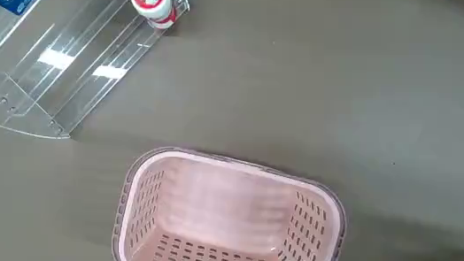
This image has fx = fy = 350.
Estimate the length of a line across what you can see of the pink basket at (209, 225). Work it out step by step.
Real size ~ 29.8 cm
Edge pixels: (119, 204), (336, 259)
Apparent size = sqrt((336 - 119)**2 + (259 - 204)**2) = 224 px
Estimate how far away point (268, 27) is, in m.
0.59
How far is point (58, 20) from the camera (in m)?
0.60
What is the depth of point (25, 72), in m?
0.61
